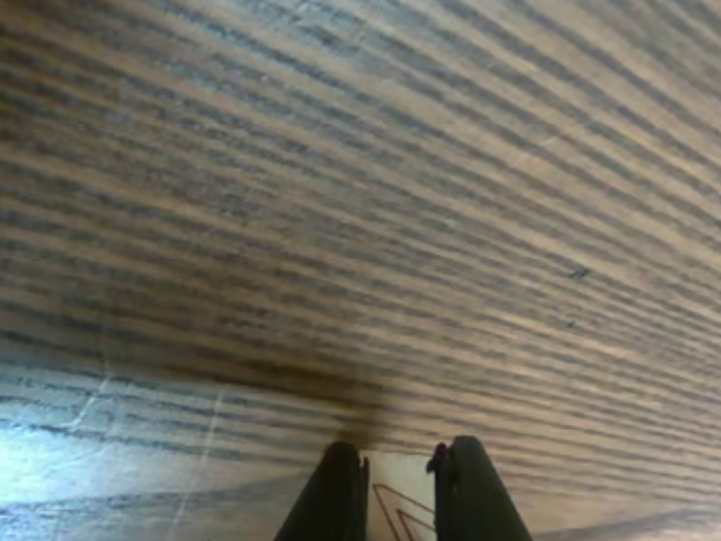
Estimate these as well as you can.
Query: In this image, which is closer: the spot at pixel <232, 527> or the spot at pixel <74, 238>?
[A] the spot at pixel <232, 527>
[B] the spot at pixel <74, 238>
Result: [B] the spot at pixel <74, 238>
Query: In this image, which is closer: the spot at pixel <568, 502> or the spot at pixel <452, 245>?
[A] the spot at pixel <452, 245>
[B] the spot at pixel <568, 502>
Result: [A] the spot at pixel <452, 245>
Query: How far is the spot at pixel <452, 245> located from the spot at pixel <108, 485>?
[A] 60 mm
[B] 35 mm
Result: [A] 60 mm
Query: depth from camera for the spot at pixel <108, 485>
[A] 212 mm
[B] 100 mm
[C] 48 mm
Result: [B] 100 mm
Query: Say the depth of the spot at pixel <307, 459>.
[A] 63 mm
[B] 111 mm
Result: [B] 111 mm
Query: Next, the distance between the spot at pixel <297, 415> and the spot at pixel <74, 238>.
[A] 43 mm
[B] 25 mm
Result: [A] 43 mm
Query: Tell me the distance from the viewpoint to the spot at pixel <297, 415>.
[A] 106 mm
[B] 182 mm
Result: [A] 106 mm
